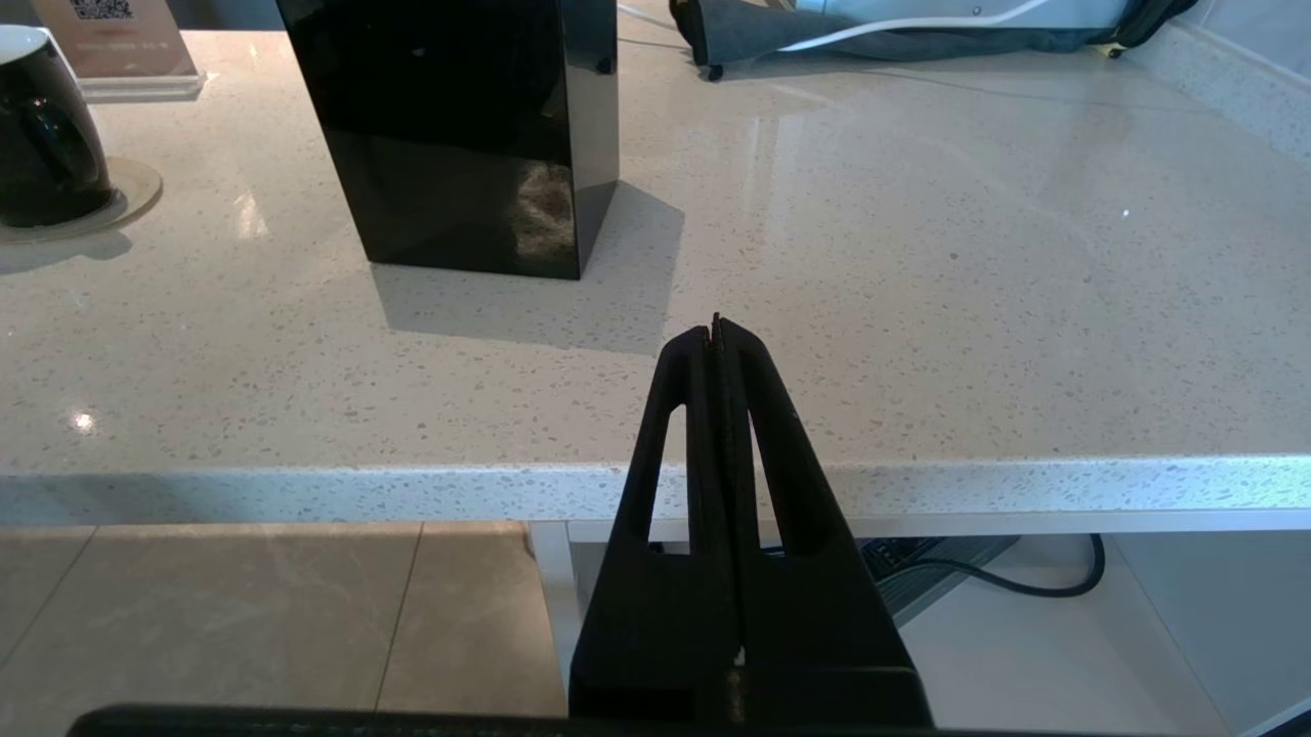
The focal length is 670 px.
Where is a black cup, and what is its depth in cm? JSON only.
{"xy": [41, 134], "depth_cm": 38.1}
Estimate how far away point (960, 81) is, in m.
0.617
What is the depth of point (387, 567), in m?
1.157
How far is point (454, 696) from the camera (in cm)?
102.3
